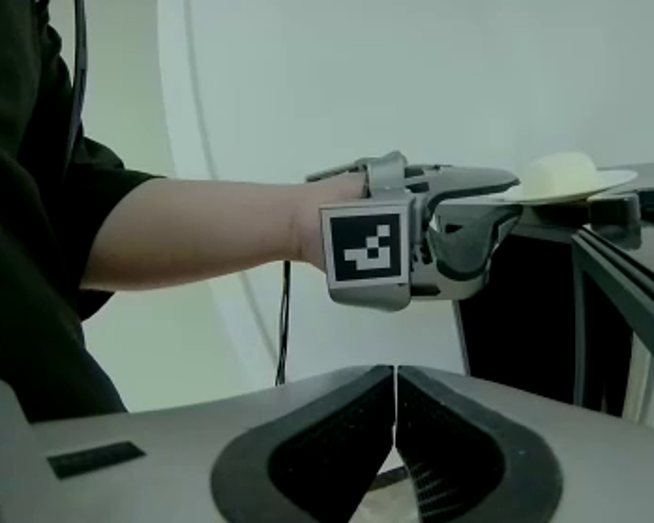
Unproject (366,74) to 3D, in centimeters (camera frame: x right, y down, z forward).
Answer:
(9.0, -52.8, 69.5)

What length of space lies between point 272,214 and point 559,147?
795 mm

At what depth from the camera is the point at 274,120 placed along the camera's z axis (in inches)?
29.04

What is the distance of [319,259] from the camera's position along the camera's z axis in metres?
0.204

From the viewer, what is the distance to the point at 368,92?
2.317 feet

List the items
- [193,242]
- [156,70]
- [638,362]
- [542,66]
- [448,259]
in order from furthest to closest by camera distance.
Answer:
[156,70] → [542,66] → [193,242] → [448,259] → [638,362]

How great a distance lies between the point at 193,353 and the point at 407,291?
96.9 centimetres

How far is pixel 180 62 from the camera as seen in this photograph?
712 mm

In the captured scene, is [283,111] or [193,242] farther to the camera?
[283,111]

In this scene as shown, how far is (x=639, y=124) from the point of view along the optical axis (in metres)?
0.311

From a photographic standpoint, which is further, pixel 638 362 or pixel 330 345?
pixel 330 345

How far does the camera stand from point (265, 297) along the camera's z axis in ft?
2.751

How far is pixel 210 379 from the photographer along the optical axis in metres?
0.969

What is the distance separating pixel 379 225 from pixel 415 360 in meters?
0.820

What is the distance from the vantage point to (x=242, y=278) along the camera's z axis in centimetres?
83.0

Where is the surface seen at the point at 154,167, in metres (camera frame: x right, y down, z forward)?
(-0.553, -0.277, 0.835)

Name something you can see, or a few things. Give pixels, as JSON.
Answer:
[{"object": "plate", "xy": [606, 179]}]

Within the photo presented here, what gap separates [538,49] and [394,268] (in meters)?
0.823
